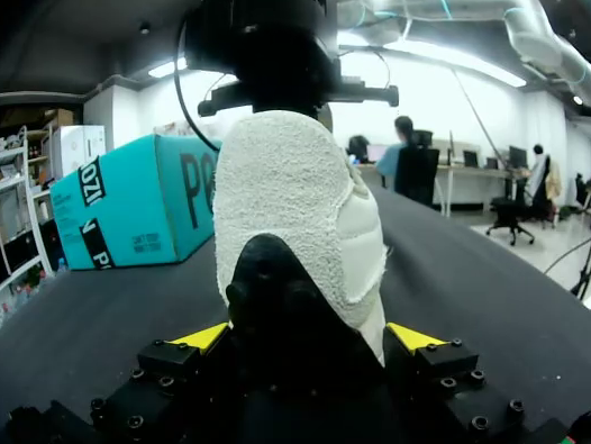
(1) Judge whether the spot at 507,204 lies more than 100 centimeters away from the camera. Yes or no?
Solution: yes
